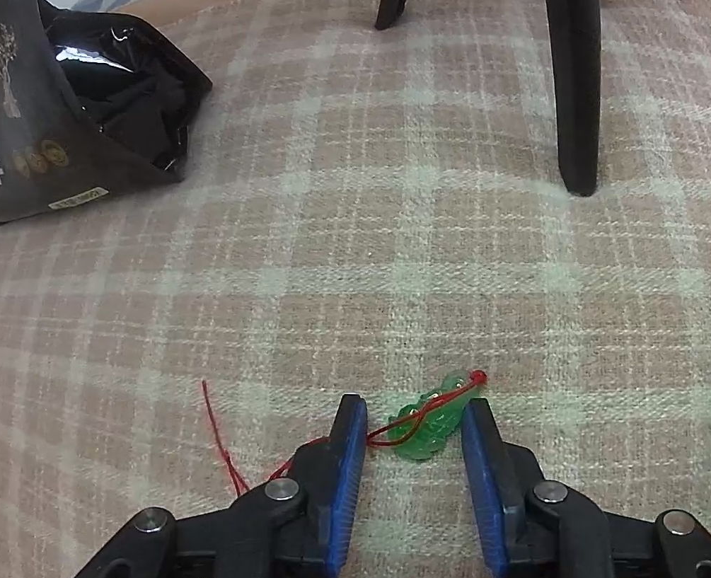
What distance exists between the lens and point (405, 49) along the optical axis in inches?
7.10

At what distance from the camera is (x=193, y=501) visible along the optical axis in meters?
0.129

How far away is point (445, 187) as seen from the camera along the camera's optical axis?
14.8cm

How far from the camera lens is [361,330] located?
0.445 feet

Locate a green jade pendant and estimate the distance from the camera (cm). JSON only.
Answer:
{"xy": [429, 422], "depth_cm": 12.0}

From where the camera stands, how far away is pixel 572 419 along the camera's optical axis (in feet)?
0.358

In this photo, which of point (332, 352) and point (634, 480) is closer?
point (634, 480)

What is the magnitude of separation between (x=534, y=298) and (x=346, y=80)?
126 millimetres

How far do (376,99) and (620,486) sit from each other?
16.9 centimetres

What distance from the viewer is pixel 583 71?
112mm

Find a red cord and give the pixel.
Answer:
(222,450)

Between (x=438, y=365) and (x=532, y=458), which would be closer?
(x=532, y=458)

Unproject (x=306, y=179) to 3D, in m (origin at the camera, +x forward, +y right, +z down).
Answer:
(0.164, -0.019, -0.042)

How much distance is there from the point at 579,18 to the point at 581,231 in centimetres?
7.1

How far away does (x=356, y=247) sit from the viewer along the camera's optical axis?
147 mm

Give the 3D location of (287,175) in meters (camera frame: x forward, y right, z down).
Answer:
(0.167, -0.027, -0.045)

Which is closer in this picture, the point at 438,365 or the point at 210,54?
the point at 438,365

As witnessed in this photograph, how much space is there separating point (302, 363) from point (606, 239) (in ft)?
0.354

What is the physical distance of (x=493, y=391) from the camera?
4.67 inches
